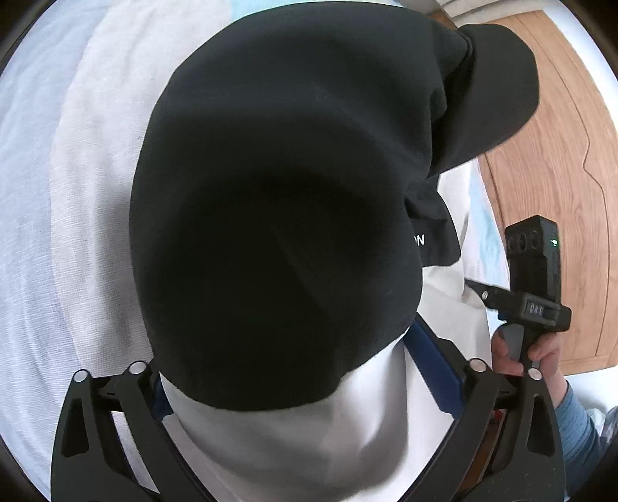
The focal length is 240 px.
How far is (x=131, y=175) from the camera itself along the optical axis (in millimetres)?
106

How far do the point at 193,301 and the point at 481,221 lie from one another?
2.057ft

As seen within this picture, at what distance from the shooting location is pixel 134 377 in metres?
0.060

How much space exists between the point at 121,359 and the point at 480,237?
25.43 inches

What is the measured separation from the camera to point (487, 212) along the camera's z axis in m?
0.520

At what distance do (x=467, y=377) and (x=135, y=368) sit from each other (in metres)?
0.128

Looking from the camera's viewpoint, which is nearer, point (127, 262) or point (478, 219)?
point (127, 262)

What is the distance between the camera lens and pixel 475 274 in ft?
1.367

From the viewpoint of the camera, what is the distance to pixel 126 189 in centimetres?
10.4

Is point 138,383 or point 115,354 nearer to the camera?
point 138,383

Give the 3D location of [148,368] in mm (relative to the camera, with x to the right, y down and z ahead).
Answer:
(-62, 44, 69)

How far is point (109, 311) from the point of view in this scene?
0.094m

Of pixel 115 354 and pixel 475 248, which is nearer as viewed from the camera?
pixel 115 354

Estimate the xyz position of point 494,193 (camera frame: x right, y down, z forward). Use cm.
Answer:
(57.3, -19.1, 53.8)

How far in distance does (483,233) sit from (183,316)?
64.5 cm

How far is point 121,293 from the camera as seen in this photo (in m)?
0.100

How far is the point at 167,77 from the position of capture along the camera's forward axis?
0.113 metres
